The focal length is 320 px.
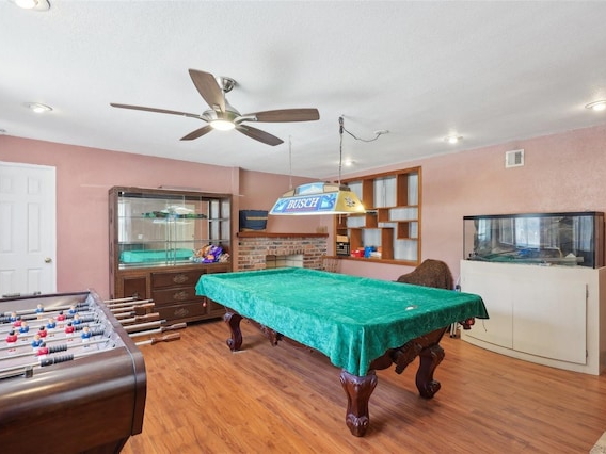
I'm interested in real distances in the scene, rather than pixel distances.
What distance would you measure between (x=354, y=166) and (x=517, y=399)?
145 inches

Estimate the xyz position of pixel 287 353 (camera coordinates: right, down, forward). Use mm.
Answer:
(-160, 1338, 3419)

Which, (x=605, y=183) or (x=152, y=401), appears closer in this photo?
(x=152, y=401)

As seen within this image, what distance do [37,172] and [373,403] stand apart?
4310mm

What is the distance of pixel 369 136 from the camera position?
139 inches

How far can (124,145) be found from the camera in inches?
157

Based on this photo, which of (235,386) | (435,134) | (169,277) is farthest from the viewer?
(169,277)

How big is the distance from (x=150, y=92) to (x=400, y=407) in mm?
2970

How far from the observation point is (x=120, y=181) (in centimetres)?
431

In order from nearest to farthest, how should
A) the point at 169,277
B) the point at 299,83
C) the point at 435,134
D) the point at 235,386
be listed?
1. the point at 299,83
2. the point at 235,386
3. the point at 435,134
4. the point at 169,277

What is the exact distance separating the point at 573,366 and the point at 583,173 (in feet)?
6.04

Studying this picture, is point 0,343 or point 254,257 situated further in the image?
point 254,257

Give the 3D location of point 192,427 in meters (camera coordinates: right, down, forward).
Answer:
(-0.73, 1.33, 2.15)

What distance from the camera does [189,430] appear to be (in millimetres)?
2130

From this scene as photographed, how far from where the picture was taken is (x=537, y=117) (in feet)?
9.31

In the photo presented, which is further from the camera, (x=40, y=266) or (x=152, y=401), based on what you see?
(x=40, y=266)

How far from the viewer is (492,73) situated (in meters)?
2.05

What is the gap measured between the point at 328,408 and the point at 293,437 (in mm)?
401

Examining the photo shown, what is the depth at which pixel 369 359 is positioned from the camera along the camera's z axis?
5.72 ft

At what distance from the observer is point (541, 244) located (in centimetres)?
328

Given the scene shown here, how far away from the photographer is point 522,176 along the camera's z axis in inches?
139

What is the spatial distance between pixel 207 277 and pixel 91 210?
74.0 inches

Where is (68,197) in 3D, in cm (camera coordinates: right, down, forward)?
(-282, -35, 396)
